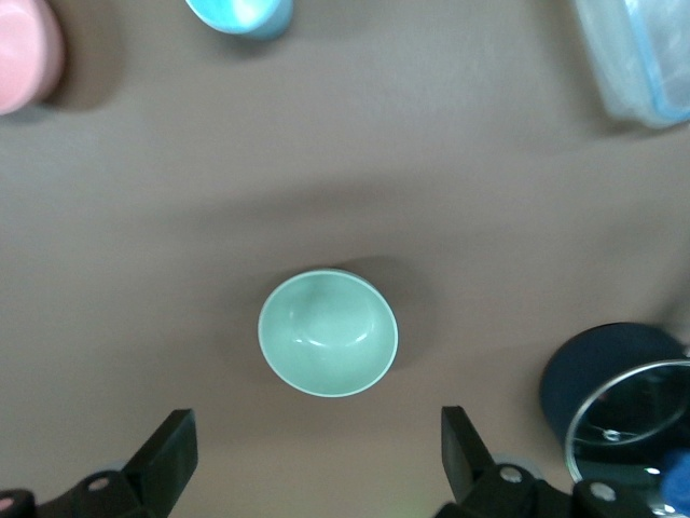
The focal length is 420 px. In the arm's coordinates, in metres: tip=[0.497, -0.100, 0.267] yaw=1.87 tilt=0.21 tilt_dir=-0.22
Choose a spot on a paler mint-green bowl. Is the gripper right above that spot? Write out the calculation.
Paler mint-green bowl: at (327, 324)
Spot straight below the gripper: (362, 241)
Offset right in the picture ~ -0.038 m
Offset up in the picture ~ -0.092 m
Picture right, in the arm's axes = (cos(yaw), sin(yaw)) = (cos(1.87), sin(1.87)) = (-0.295, 0.956)
Picture up, in the arm's axes = (-sin(yaw), cos(yaw)) = (-0.956, -0.295)
Move = offset right * picture right + offset up * picture up = -0.038 * (-0.295, 0.956) + (-0.092) * (-0.956, -0.295) = (0.099, -0.009) m
Goal = tip + move = (0.497, -0.100) + (0.099, -0.009) = (0.596, -0.109) m
Length of the move = sqrt(0.099**2 + (-0.009)**2) = 0.099 m
Lined up (within 0.02 m)? 0.099 >= 0.02, so no
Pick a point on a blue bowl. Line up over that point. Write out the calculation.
Blue bowl: at (250, 18)
Spot straight below the gripper: (362, 241)
Offset right in the picture ~ -0.094 m
Offset up in the picture ~ 0.200 m
Picture right, in the arm's axes = (cos(yaw), sin(yaw)) = (cos(1.87), sin(1.87)) = (-0.295, 0.956)
Picture up, in the arm's axes = (-sin(yaw), cos(yaw)) = (-0.956, -0.295)
Move = offset right * picture right + offset up * picture up = -0.094 * (-0.295, 0.956) + 0.200 * (-0.956, -0.295) = (-0.163, -0.149) m
Goal = tip + move = (0.497, -0.100) + (-0.163, -0.149) = (0.334, -0.249) m
Length of the move = sqrt((-0.163)**2 + (-0.149)**2) = 0.221 m
Already lined up (within 0.02 m)? 0.221 >= 0.02, so no
